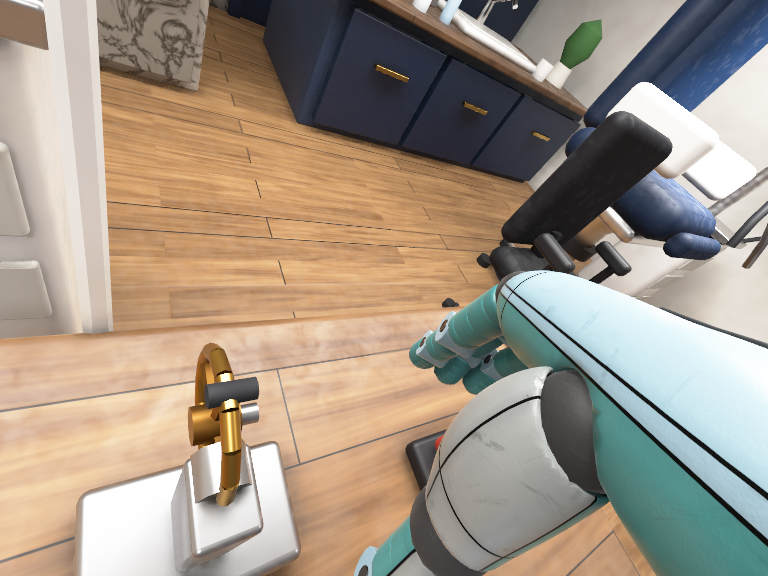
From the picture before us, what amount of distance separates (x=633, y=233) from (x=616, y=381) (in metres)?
2.156

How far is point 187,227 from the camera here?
4.963ft

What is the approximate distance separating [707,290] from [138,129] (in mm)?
4065

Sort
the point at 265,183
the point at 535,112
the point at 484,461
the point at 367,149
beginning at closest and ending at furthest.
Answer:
the point at 484,461, the point at 265,183, the point at 367,149, the point at 535,112

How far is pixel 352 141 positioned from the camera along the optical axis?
2702mm

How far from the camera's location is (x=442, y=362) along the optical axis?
0.212 metres

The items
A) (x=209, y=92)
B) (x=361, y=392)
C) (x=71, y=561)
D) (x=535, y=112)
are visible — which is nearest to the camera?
(x=71, y=561)

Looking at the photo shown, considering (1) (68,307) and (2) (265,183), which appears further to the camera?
(2) (265,183)

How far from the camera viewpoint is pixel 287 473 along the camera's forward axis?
1.412 ft

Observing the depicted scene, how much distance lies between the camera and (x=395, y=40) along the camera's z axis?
217.8 cm

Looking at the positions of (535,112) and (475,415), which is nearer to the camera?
(475,415)

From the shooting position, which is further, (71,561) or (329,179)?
(329,179)

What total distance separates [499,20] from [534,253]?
12.527 feet

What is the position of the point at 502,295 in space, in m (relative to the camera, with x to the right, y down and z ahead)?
(0.043, 0.003, 0.130)

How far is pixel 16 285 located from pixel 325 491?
0.696 m

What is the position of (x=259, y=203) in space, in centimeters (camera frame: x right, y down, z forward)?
(-63.3, -42.9, 181.0)

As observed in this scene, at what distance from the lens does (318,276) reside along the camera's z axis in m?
1.699

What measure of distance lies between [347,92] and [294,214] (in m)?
1.027

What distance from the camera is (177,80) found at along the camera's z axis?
203.6 cm

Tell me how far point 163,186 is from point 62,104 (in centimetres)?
152.1

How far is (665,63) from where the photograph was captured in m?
1.693

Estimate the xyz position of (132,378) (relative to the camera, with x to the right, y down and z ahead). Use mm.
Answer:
(-292, 105, 414)

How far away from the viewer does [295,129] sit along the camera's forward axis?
2.415 m
